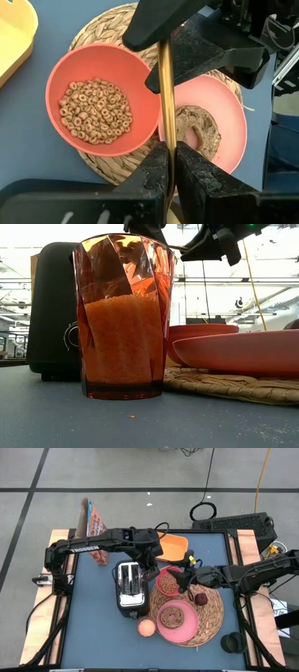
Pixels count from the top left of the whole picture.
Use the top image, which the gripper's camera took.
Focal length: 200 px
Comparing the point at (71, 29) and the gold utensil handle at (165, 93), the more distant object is the point at (71, 29).
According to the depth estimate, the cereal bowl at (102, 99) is 30.1 cm from the camera.
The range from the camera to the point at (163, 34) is 8.8 cm.
